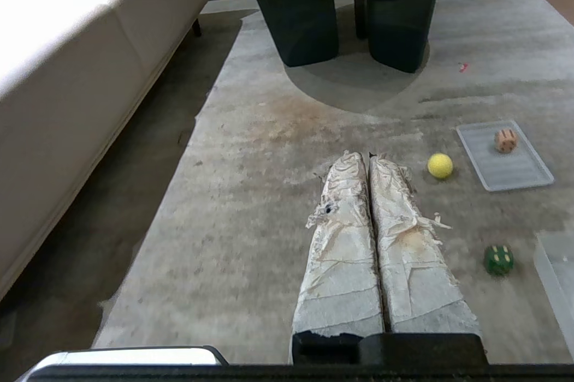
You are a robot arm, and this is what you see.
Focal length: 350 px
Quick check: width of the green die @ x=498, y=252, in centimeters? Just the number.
6
